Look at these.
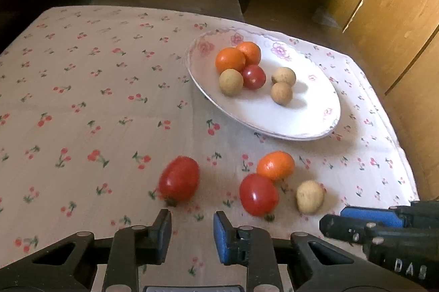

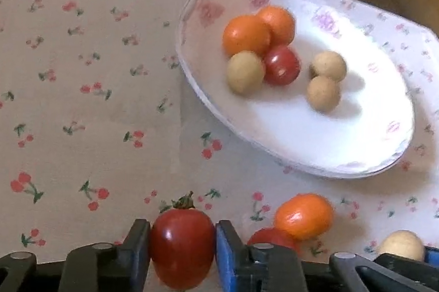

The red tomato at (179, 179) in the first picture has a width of 38 mm.
